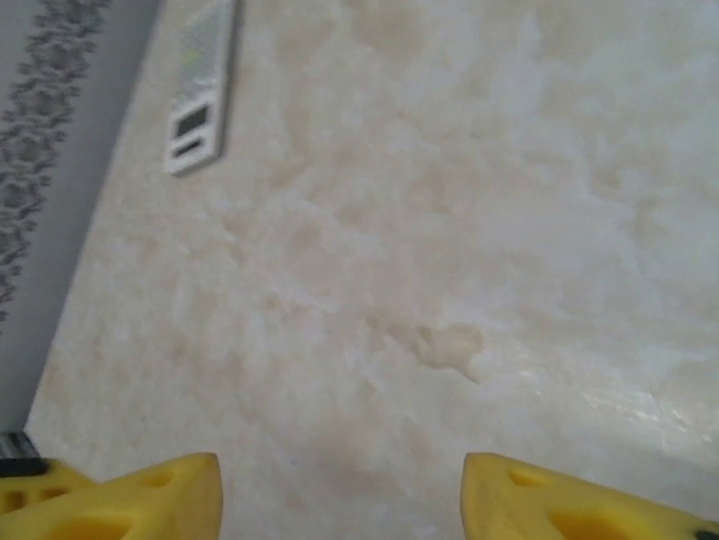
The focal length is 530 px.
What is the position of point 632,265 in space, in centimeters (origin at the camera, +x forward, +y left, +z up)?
(22.7, -11.6, 0.2)

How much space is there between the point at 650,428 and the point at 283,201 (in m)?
0.27

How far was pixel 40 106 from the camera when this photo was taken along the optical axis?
24.78 inches

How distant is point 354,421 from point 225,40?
36.4 cm

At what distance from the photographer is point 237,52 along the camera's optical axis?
48.3 cm

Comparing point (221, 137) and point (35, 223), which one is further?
point (35, 223)

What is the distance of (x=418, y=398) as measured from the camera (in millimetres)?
277

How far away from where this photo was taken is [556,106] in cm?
26.6

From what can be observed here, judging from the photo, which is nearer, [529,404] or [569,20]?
[529,404]

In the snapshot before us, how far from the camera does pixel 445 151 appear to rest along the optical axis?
0.997ft

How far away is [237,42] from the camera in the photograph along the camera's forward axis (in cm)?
48.6

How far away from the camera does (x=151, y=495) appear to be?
72mm

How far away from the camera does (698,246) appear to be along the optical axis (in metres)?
0.21

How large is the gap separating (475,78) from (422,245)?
100 millimetres

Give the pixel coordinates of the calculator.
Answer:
(202,82)

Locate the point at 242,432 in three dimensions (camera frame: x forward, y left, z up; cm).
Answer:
(36.0, 8.1, -11.3)

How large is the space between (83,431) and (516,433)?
0.45 m

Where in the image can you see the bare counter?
[472, 222]

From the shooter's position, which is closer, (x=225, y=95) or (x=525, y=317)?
(x=525, y=317)
